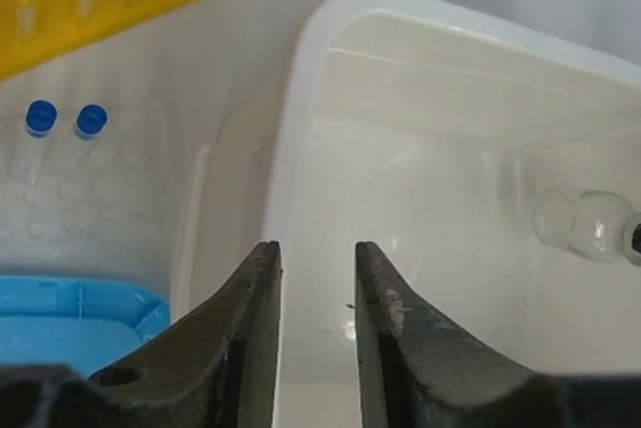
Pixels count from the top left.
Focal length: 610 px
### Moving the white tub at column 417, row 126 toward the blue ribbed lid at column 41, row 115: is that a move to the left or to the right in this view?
left

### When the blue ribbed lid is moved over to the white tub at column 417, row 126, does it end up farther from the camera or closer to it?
farther

